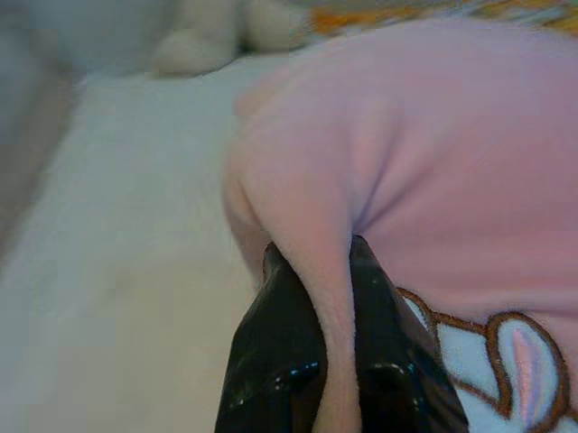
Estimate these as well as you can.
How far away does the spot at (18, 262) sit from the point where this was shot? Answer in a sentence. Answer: From where the picture was taken, the spot at (18, 262) is about 444 millimetres away.
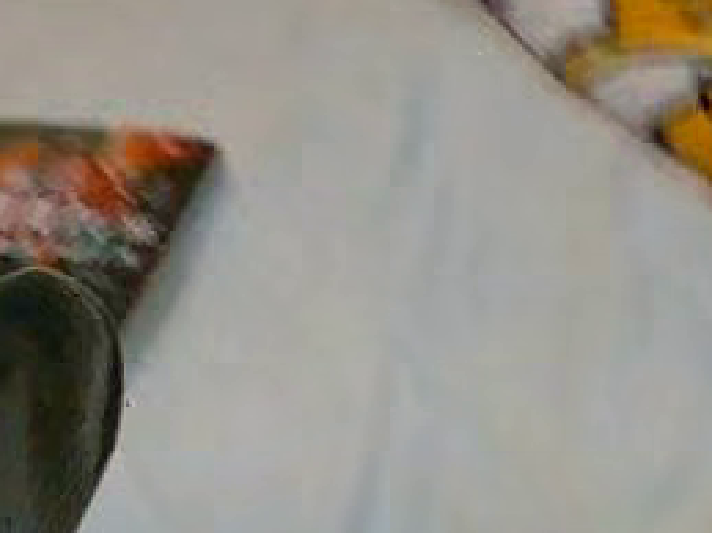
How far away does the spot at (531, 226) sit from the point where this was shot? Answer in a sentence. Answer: From where the picture was taken, the spot at (531, 226) is about 466 millimetres away.
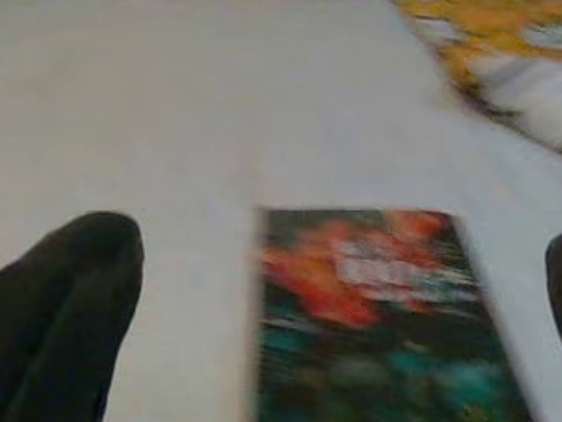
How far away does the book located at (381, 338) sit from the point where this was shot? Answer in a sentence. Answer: From where the picture was taken, the book located at (381, 338) is about 358 millimetres away.
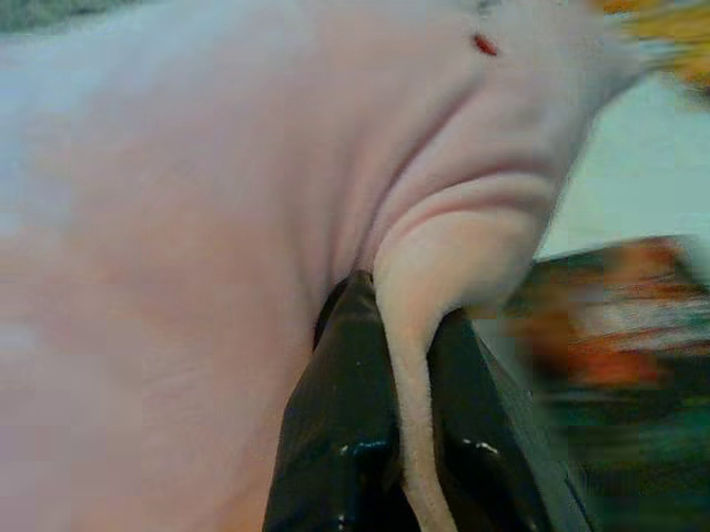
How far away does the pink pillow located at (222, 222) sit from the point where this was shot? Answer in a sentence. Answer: From where the picture was taken, the pink pillow located at (222, 222) is about 94 millimetres away.
